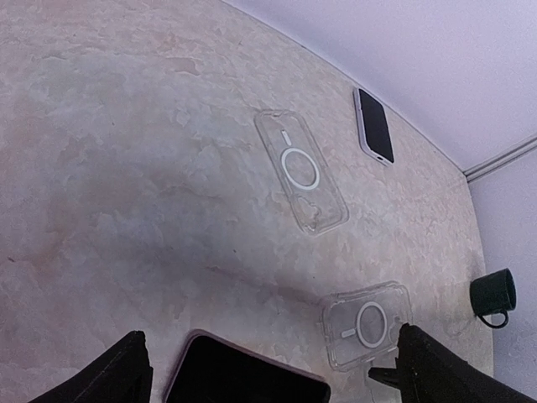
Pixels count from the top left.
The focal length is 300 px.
The side offset from the fingertips to the phone at pixel (373,133) works out to 6.7 in right.
Moving straight along its axis, the tool tip reaches the level of the phone at pixel (373,133) after 15.5 in.
